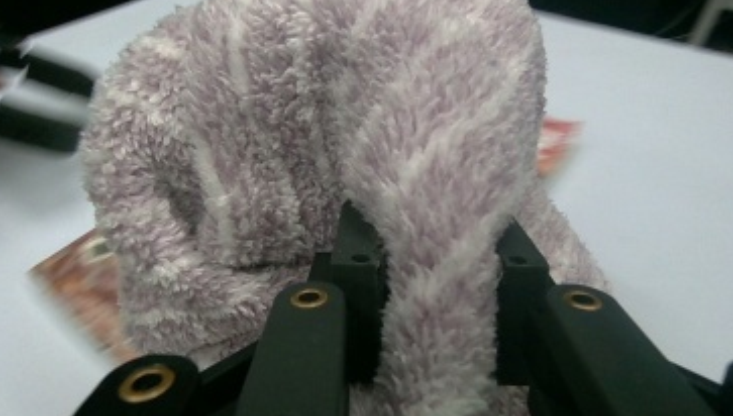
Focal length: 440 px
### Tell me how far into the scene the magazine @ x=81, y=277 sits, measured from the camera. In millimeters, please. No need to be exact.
approximately 222 mm

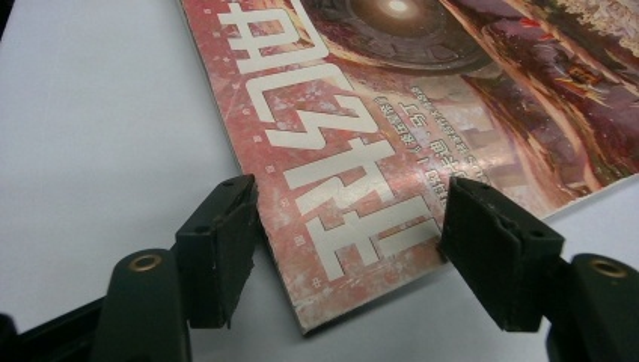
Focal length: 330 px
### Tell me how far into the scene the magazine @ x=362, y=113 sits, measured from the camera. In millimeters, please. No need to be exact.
approximately 128 mm

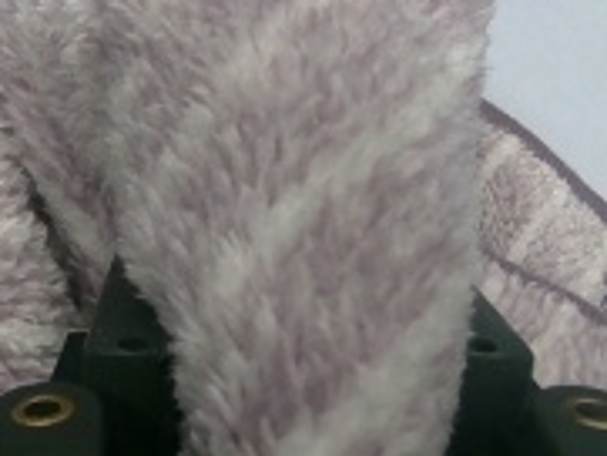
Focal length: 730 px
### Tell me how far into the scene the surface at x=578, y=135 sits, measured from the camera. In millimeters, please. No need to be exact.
approximately 173 mm

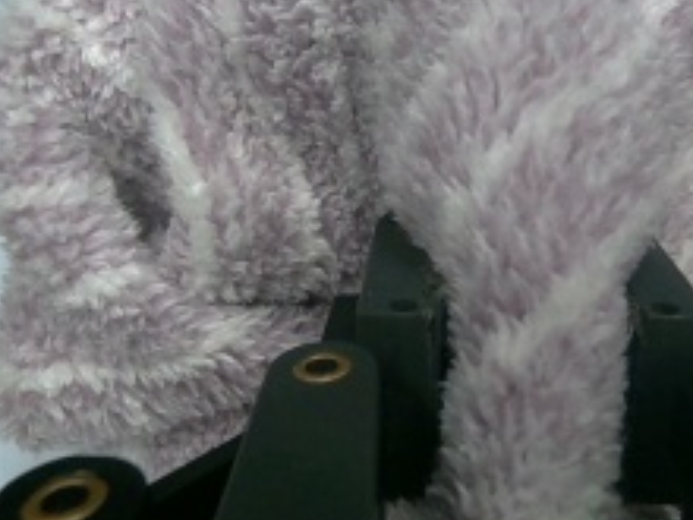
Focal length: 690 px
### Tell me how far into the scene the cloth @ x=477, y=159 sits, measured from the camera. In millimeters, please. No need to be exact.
approximately 79 mm

